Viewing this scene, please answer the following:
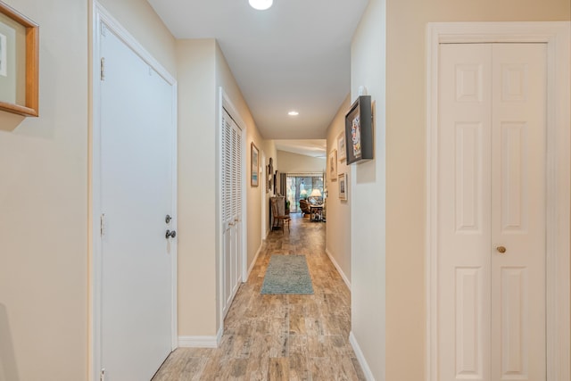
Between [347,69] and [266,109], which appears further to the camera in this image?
[266,109]

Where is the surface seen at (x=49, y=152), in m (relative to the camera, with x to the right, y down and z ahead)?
(-0.87, -0.14, 1.02)

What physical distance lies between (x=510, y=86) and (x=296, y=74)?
1.84 meters

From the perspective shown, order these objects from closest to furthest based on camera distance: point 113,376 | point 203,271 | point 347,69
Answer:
point 113,376
point 203,271
point 347,69

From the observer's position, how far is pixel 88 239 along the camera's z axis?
123 cm

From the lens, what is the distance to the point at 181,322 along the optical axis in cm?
214

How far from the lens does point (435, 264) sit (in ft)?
4.79

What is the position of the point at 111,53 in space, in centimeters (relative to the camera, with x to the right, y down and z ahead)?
(-88, -69, 139)

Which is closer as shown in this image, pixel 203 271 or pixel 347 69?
pixel 203 271

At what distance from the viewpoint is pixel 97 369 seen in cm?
127

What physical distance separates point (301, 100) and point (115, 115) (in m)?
2.59

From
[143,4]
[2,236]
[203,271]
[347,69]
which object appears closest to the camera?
[2,236]

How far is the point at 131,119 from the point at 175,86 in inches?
25.7

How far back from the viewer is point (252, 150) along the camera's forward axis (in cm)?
446

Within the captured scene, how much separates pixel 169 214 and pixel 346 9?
1852 millimetres

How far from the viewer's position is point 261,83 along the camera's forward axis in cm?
306

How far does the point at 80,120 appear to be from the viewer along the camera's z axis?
1.18 meters

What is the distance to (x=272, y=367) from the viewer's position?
6.28 ft

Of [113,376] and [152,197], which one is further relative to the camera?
[152,197]

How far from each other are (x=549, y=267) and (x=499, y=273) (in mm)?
257

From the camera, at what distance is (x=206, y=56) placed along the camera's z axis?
214cm

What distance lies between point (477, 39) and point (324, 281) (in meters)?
3.05

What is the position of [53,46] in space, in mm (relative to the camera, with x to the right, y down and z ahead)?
(-879, -543, 1044)
